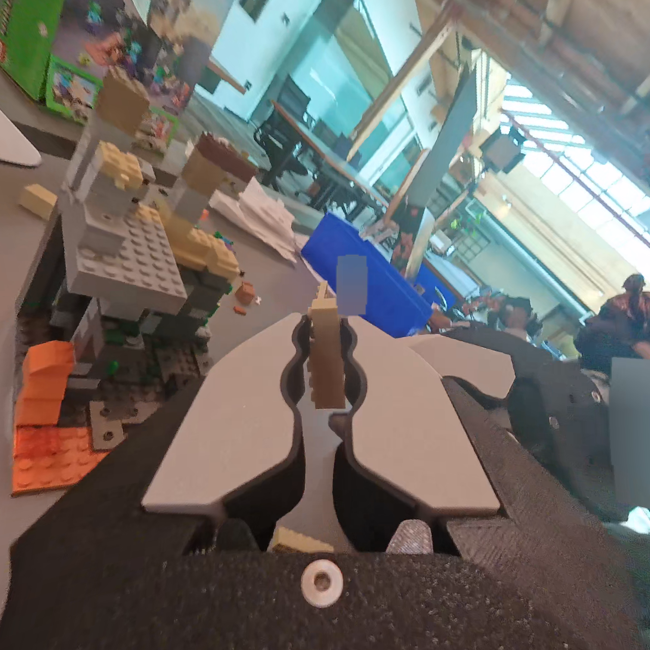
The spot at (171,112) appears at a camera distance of 21.7 inches.
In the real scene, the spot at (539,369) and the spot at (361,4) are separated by 263.0 inches, point to point.
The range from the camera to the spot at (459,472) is 2.6 inches.
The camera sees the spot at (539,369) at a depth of 6.9 inches.
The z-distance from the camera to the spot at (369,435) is 3.0 inches.
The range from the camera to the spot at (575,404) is 6.7 inches.
